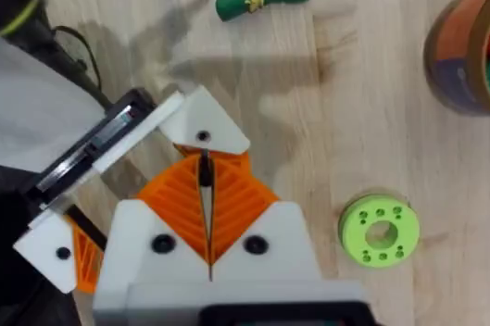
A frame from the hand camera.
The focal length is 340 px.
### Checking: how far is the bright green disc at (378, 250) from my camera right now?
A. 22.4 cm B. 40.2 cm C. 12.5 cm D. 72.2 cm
B. 40.2 cm

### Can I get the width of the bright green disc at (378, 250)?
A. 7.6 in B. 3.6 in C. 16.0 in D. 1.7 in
B. 3.6 in

